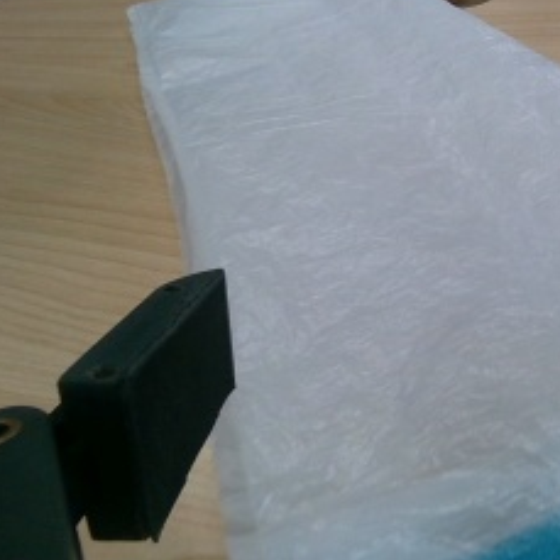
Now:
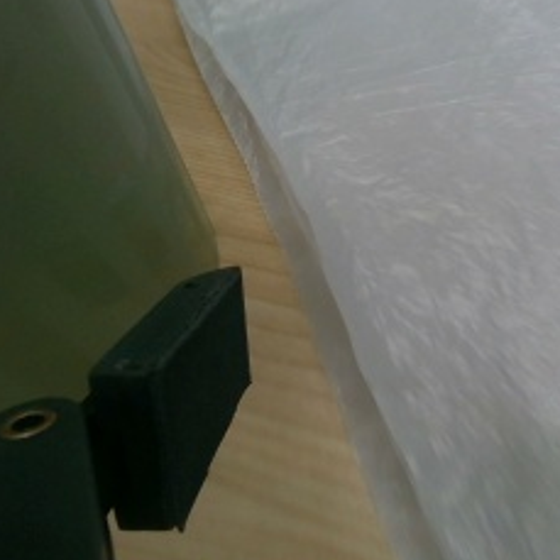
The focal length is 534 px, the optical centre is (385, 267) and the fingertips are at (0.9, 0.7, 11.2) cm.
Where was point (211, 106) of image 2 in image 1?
[150, 137]
